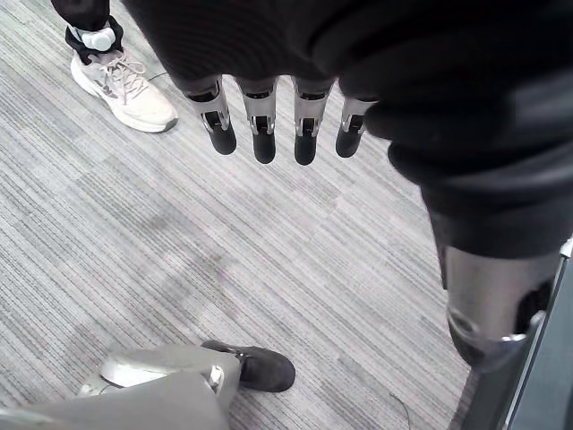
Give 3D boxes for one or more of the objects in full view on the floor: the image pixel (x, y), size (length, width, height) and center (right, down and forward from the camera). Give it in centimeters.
black shoe: [263, 370], [17.6, 6.6, 4.4], [-6.8, 27.7, 49.1] cm

